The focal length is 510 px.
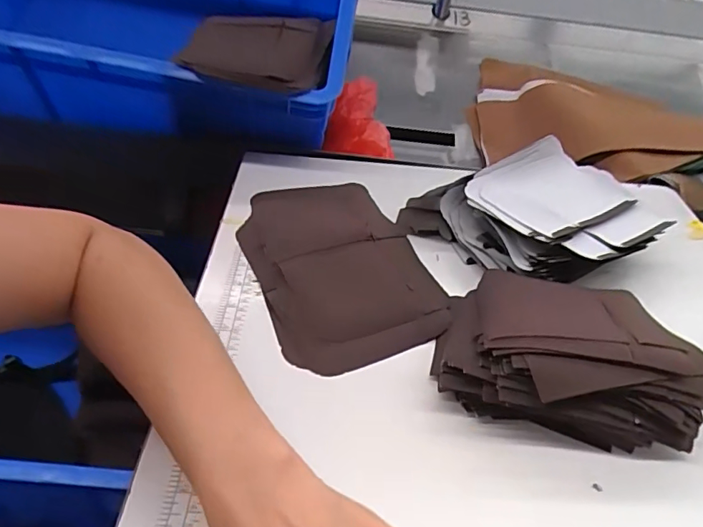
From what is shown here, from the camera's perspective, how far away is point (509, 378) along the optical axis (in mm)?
334

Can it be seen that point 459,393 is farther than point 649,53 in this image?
No

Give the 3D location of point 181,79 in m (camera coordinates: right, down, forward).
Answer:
(-0.180, -0.194, 0.540)

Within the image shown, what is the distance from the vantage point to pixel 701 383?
1.106 ft

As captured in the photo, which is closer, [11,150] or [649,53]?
[11,150]

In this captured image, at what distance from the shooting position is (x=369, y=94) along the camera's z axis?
2.229 ft

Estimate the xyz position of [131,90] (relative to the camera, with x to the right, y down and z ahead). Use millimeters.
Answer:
(-246, -193, 570)

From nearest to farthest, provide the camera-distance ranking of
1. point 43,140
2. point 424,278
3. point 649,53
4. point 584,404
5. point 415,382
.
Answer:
point 584,404 < point 415,382 < point 424,278 < point 43,140 < point 649,53

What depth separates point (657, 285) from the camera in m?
0.497

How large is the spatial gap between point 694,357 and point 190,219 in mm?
648

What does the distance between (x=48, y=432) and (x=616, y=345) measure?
0.688 meters

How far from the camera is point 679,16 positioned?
3.924ft

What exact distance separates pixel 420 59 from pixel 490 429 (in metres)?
0.626

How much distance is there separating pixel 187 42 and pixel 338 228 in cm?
47.3

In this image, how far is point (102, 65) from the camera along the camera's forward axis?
0.544m

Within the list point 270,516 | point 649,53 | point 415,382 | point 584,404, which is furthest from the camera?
point 649,53

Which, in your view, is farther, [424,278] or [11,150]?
[11,150]

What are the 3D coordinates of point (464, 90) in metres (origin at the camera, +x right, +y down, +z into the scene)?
(0.180, -0.274, 0.810)

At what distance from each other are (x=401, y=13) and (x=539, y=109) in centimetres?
29.8

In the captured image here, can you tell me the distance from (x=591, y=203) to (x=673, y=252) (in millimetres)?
97

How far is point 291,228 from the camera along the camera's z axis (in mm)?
472

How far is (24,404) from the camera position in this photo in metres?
0.703

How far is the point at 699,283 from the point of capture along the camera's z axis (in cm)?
50.9
